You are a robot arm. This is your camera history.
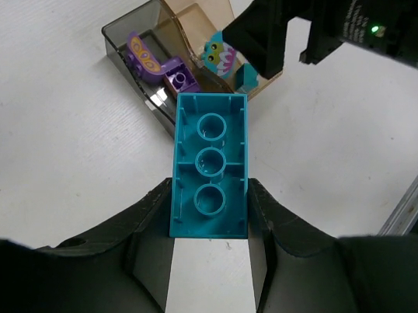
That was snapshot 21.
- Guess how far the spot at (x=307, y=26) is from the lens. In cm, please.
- 48.4 cm
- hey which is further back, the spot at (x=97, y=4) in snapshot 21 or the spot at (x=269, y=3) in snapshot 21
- the spot at (x=97, y=4) in snapshot 21
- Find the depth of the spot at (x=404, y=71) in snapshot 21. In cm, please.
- 54.0 cm
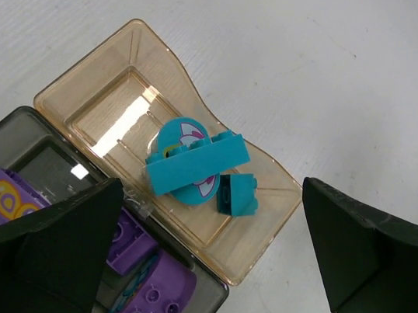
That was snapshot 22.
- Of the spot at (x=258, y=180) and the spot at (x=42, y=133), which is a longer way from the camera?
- the spot at (x=258, y=180)
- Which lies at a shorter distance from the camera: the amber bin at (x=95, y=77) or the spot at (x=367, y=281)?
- the spot at (x=367, y=281)
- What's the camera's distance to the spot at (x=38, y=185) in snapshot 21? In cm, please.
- 35.3 cm
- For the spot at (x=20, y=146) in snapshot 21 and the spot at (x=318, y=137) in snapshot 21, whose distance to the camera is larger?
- the spot at (x=318, y=137) in snapshot 21
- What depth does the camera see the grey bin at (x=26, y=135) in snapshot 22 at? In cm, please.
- 18.3 cm
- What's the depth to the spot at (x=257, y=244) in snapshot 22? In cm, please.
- 20.0 cm
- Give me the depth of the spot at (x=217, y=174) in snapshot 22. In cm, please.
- 21.9 cm
